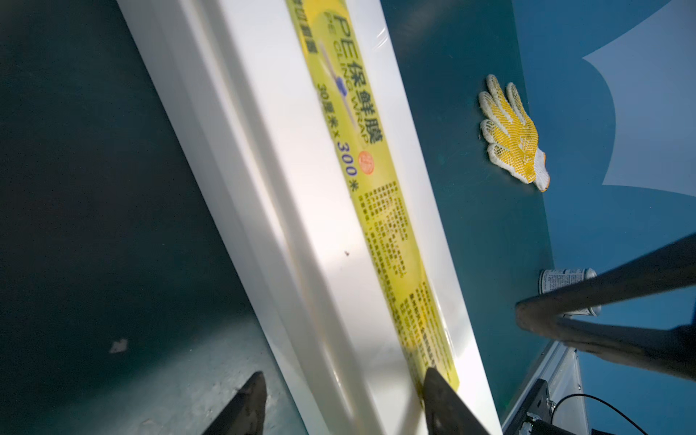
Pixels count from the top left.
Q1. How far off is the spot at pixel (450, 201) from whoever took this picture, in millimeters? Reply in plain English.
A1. From the viewpoint of this photo, the spot at pixel (450, 201) is 277 mm away.

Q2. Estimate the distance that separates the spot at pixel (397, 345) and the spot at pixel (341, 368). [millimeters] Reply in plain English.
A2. Measured point to point, the spot at pixel (397, 345) and the spot at pixel (341, 368) are 21 mm apart.

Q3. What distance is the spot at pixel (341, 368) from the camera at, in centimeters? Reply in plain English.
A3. The spot at pixel (341, 368) has a depth from the camera of 7.5 cm.

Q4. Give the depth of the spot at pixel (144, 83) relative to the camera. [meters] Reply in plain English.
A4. In this image, the depth of the spot at pixel (144, 83) is roughly 0.128 m.

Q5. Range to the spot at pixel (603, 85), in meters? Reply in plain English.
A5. Looking through the camera, the spot at pixel (603, 85) is about 0.409 m away.

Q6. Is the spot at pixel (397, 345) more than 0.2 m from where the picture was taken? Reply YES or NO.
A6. NO

